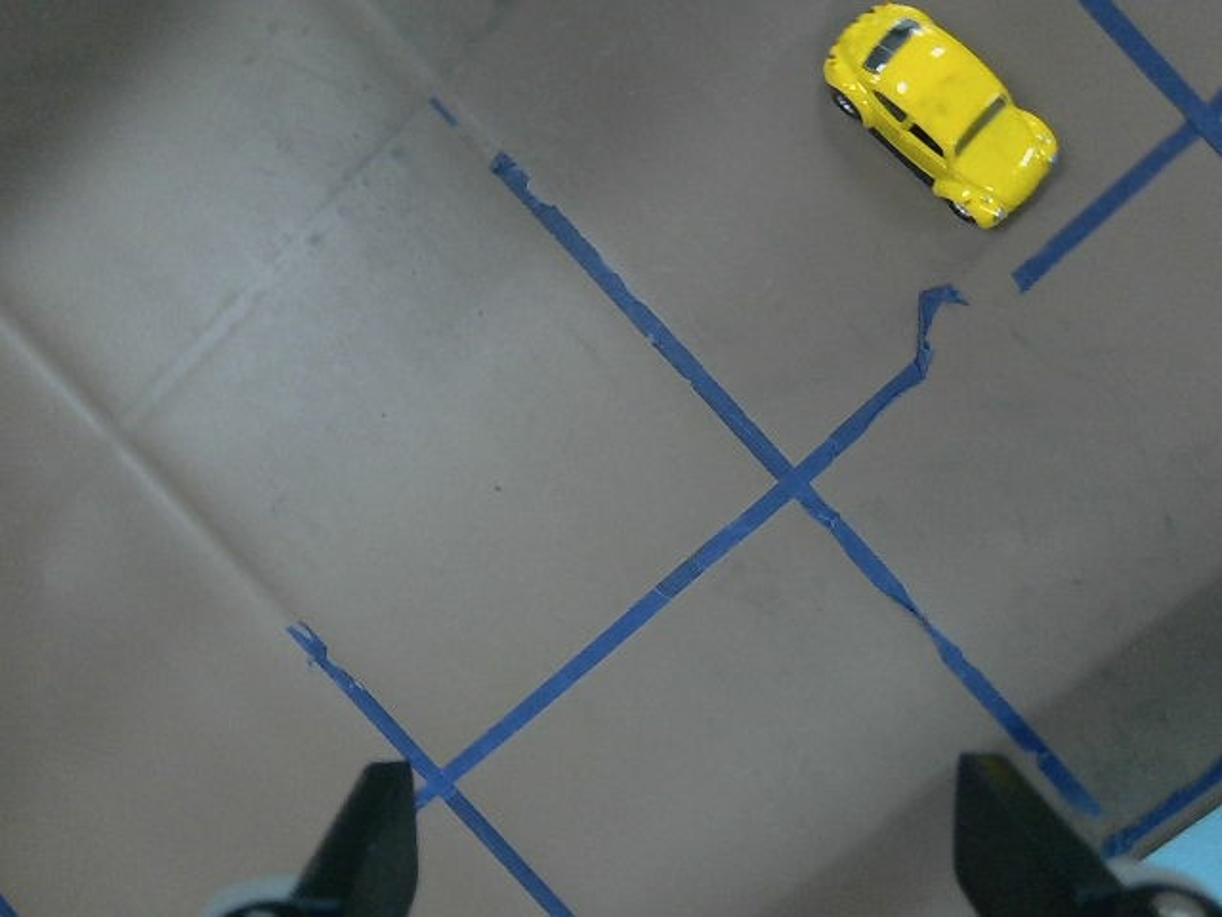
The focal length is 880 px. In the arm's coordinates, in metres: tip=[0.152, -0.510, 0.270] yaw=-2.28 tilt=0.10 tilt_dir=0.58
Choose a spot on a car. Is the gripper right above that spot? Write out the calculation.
Car: at (902, 75)
Going straight down, the gripper lands at: (695, 539)
Offset right in the image ~ 0.089 m
Offset up in the image ~ 0.202 m
Image right, in the arm's axes = (cos(yaw), sin(yaw)) = (cos(-2.28), sin(-2.28)) = (-0.651, -0.759)
Image up, in the arm's axes = (-sin(yaw), cos(yaw)) = (0.759, -0.651)
Move = offset right * image right + offset up * image up = 0.089 * (-0.651, -0.759) + 0.202 * (0.759, -0.651) = (0.095, -0.199) m
Target = tip + move = (0.152, -0.510) + (0.095, -0.199) = (0.247, -0.709) m
Distance to move = sqrt(0.095**2 + (-0.199)**2) = 0.221 m
Lined up (within 0.02 m)? 0.221 >= 0.02, so no
